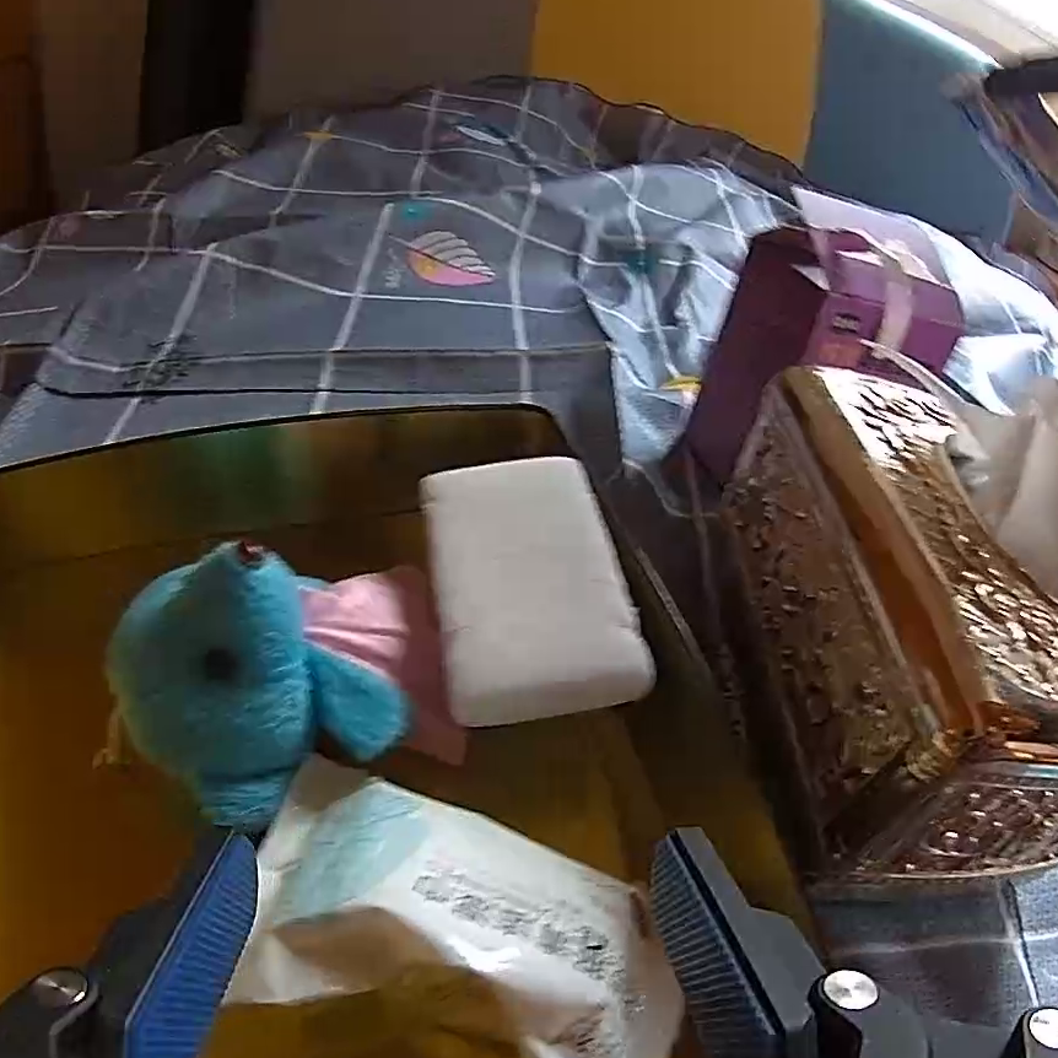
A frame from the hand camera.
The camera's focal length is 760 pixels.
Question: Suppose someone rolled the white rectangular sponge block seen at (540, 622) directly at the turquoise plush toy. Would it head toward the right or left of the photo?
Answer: left

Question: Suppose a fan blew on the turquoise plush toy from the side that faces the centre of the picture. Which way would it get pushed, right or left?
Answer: left

